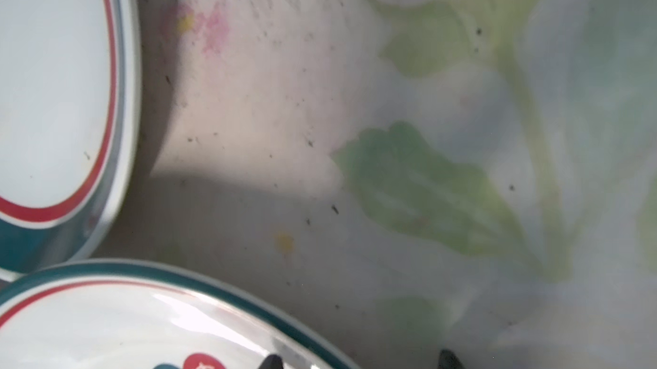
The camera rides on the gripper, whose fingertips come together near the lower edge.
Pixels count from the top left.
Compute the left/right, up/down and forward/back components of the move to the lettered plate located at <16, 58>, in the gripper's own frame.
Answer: Left 132 mm, up 73 mm, forward 69 mm.
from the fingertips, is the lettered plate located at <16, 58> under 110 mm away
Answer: No.
